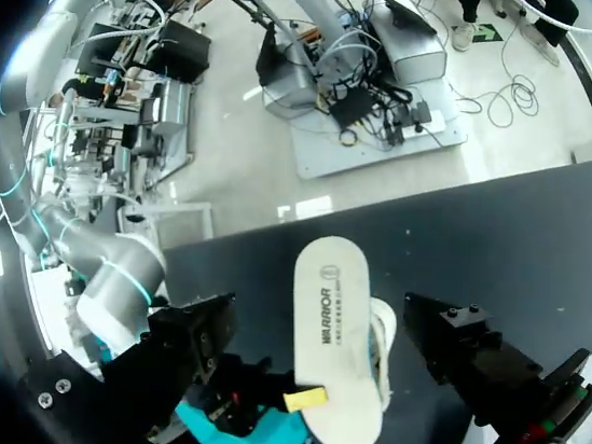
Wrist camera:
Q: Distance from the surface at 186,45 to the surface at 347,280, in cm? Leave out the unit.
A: 215
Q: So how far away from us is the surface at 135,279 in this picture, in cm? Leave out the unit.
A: 26
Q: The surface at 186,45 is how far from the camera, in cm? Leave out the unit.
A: 132
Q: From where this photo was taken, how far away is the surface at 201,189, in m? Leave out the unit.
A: 1.61
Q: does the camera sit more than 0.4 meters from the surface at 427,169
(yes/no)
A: yes
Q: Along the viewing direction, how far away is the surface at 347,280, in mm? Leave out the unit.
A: 181
